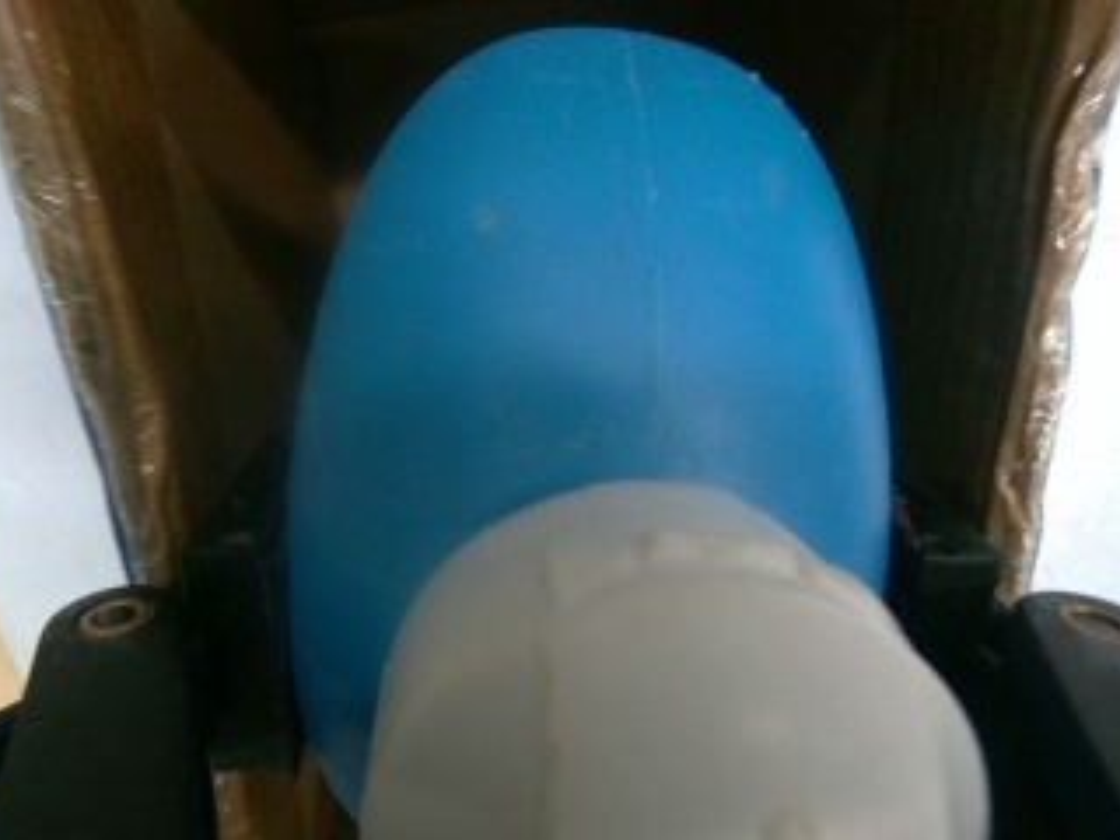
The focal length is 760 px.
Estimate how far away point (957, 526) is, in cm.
7.2
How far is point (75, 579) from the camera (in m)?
0.264
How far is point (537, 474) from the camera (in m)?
0.066
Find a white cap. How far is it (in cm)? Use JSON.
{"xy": [659, 684], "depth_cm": 4.9}
